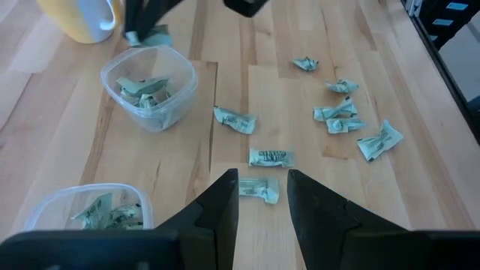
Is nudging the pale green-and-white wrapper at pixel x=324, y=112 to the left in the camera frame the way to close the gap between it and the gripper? yes
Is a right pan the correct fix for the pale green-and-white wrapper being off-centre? yes
